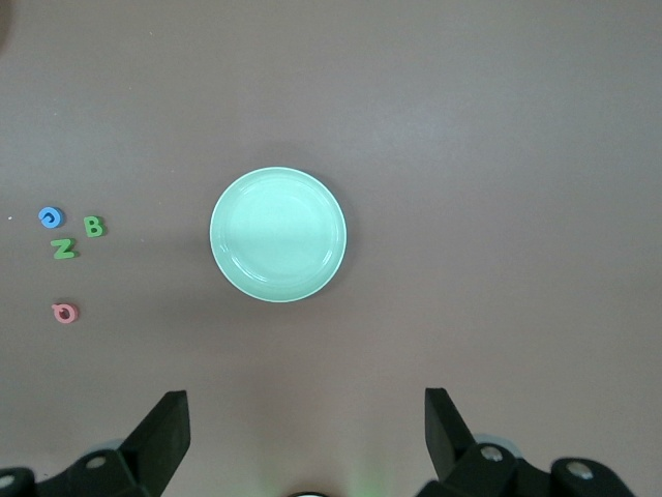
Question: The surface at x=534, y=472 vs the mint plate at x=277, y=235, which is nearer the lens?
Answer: surface at x=534, y=472

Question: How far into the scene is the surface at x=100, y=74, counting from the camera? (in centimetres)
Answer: 56.9

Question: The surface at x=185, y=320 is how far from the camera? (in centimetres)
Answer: 63.3

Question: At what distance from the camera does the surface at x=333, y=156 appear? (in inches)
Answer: 23.0

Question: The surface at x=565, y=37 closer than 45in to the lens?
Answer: Yes

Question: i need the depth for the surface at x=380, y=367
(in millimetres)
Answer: 641

